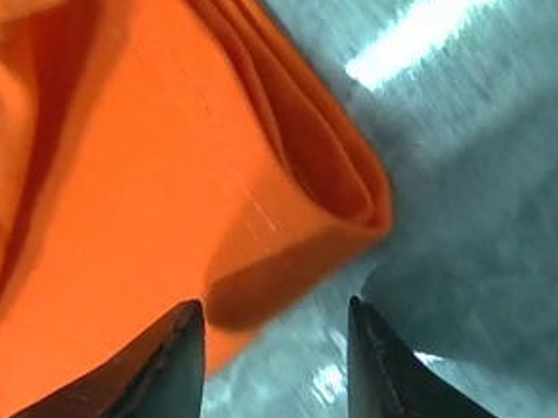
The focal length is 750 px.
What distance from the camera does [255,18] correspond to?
0.13 m

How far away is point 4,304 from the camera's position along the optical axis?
206 millimetres

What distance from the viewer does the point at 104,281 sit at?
180mm

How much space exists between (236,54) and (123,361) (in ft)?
0.19

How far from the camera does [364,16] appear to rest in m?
0.12

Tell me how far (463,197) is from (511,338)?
1.08 inches

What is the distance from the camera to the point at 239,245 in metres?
0.15

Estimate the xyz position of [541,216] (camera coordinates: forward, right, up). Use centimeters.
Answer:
(12.0, 4.2, -0.1)

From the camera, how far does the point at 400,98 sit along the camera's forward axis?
0.414ft

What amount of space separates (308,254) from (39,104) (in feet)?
0.22

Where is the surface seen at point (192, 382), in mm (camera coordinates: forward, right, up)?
(139, -16, -32)

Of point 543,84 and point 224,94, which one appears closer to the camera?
point 543,84

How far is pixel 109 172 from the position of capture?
6.41 inches

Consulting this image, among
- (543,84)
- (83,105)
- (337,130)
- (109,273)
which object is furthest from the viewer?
(109,273)

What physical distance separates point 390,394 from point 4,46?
9.2 cm

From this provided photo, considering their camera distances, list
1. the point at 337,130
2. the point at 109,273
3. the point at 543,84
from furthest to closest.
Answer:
the point at 109,273 > the point at 337,130 > the point at 543,84

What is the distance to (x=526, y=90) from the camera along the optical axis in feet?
0.37

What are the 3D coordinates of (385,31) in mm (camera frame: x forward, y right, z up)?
(123, 17, 29)

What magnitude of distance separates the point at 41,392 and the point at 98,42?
0.12m

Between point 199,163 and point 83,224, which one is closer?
point 199,163

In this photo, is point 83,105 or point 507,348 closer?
point 507,348

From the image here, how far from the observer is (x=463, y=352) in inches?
5.48

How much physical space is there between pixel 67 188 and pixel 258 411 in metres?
0.07
